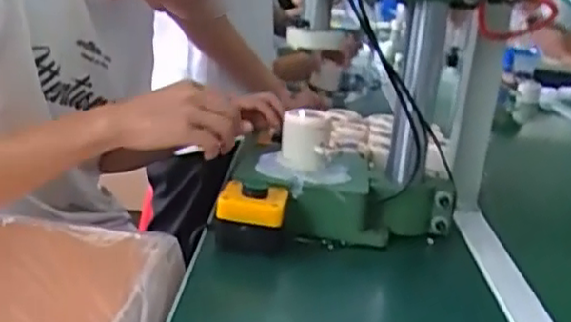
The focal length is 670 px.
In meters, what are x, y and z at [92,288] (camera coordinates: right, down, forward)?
(-0.222, 0.147, 0.767)

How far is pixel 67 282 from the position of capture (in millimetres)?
761

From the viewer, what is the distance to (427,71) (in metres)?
0.82

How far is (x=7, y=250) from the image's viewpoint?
0.73 meters

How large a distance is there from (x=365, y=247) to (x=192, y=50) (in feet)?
2.05

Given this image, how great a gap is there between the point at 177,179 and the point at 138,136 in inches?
22.02

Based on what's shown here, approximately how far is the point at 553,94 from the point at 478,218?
1228 mm

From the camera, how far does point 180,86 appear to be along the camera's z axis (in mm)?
707

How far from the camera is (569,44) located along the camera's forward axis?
249.9cm

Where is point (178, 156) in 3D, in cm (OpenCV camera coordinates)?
(-18.8, -0.7, 117.1)

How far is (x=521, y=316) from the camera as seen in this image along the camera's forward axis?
2.582 ft

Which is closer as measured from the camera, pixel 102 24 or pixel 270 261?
pixel 270 261

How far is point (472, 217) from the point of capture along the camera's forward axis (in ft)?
2.85

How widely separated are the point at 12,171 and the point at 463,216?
53.6 centimetres

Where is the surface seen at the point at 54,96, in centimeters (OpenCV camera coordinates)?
(-29.3, -8.1, 83.6)

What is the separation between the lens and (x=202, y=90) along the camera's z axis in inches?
27.40

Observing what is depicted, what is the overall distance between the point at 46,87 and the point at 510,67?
1.89 m

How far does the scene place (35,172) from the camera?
65.2 cm

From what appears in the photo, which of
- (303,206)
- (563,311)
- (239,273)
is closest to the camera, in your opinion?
(239,273)

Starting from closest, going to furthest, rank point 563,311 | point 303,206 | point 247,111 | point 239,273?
point 239,273
point 303,206
point 247,111
point 563,311

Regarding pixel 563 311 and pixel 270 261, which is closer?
pixel 270 261

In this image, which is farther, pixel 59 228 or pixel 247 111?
pixel 247 111

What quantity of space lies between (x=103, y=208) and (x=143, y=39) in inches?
9.92
